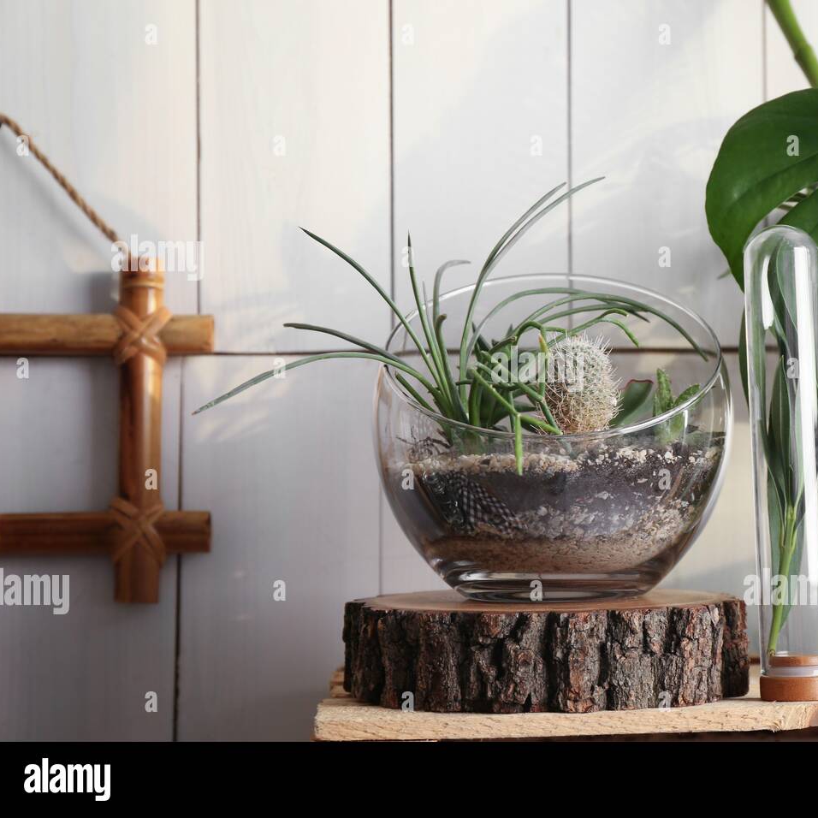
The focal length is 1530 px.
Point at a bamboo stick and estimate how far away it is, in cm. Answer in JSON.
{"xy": [141, 434], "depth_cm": 89.2}
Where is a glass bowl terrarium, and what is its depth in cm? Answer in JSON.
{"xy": [540, 424], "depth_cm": 73.3}
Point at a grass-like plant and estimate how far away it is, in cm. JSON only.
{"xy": [484, 355], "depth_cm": 78.4}
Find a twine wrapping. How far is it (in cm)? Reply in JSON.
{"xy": [137, 530], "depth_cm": 88.7}
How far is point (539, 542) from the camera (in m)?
0.731
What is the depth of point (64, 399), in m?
0.911
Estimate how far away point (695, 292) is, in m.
0.955
